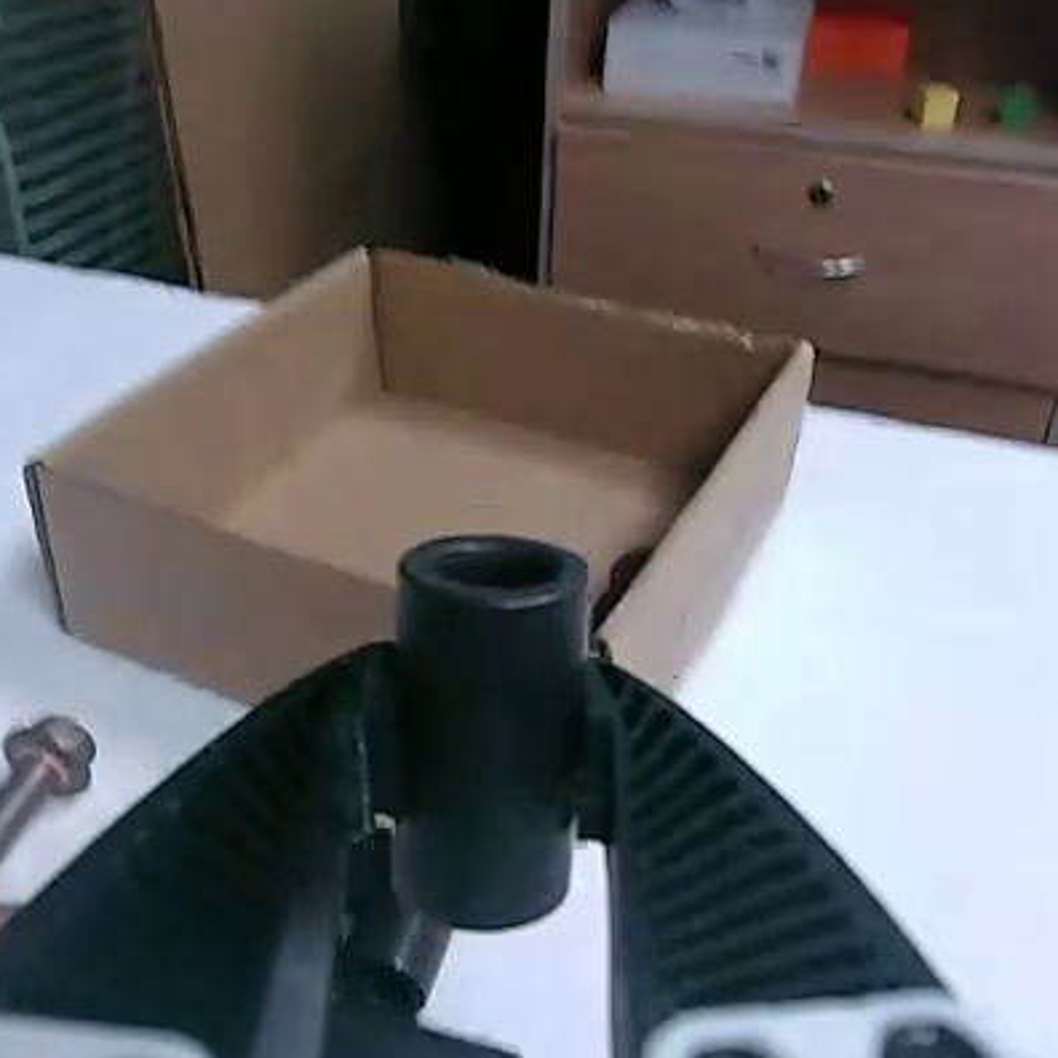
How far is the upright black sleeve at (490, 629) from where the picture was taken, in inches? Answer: 4.6
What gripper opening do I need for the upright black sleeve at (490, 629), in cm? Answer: 1.9
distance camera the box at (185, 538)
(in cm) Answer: 27.3
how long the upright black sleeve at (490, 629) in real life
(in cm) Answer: 4.2
